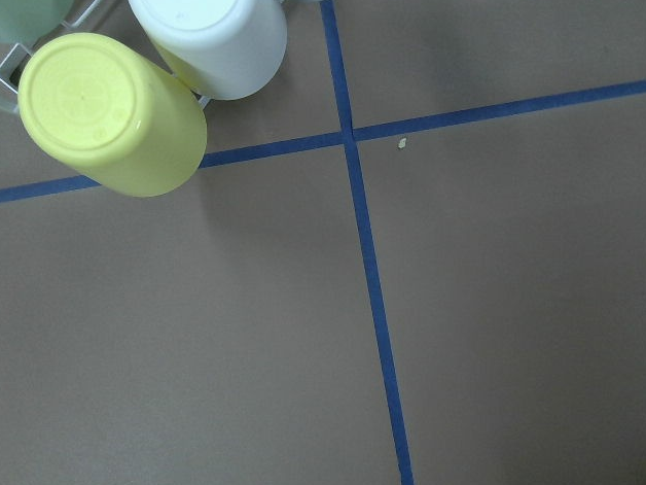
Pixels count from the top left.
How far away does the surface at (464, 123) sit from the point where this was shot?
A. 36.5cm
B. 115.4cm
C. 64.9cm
A
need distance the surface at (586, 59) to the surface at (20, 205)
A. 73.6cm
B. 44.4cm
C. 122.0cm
B
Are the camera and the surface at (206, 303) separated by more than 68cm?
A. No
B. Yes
A
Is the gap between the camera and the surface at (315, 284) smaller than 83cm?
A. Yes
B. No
A
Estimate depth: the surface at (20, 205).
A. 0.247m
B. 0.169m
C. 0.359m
C
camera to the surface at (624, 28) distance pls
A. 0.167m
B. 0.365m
B
